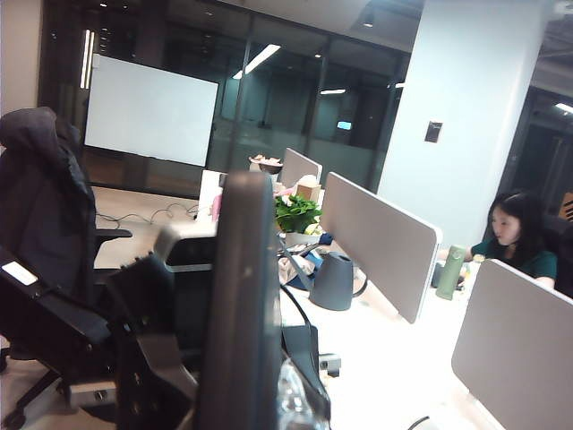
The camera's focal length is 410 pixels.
Q1. The spot at pixel (15, 51) or the spot at pixel (165, 333): which one is nearer the camera?
(A) the spot at pixel (15, 51)
(B) the spot at pixel (165, 333)
A1. (B)

Q2. What's the range from the camera to the spot at pixel (336, 71)?
(A) 892 centimetres
(B) 482 centimetres
(C) 3051 centimetres
(D) 1650 centimetres
A2. (B)

Q3. At what distance from the camera does the spot at pixel (416, 97) appear?
(A) 357 centimetres
(B) 552 centimetres
A3. (A)

